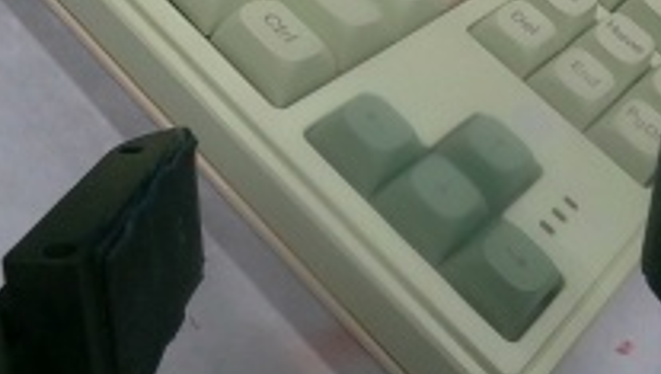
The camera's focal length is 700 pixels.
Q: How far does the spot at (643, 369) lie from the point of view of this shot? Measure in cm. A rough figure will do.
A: 16 centimeters
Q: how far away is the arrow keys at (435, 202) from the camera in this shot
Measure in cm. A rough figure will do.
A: 13 centimeters
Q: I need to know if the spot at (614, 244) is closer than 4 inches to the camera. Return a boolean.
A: false
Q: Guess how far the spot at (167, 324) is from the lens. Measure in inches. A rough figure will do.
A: 3 inches
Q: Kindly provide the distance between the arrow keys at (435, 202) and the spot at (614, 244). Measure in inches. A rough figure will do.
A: 2 inches
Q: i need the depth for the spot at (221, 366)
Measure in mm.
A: 133 millimeters
